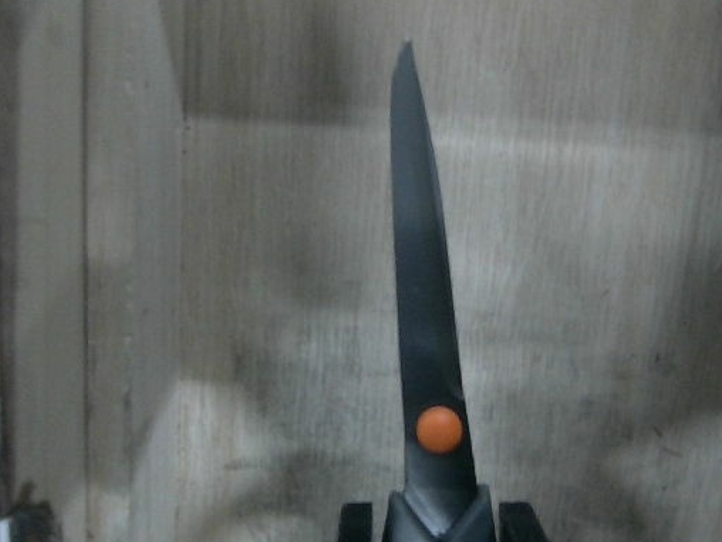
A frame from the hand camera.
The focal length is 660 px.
What's the depth of the spot at pixel (552, 421) in this frame? About 18.1 cm from the camera.
In this picture, how far from the camera is the spot at pixel (130, 406)? The spot at pixel (130, 406) sits about 14.8 cm away.
Is the distance from the camera to the spot at pixel (530, 347) greater than the distance to the spot at pixel (10, 249)? True or false? true
At what distance from the camera does the spot at pixel (684, 285) appear? I'd estimate 17.6 cm.
The spot at pixel (491, 78) is how far from the camera? Estimated at 17.0 cm.
Looking at this photo, what's the depth of the spot at pixel (354, 265)? Estimated at 17.7 cm.
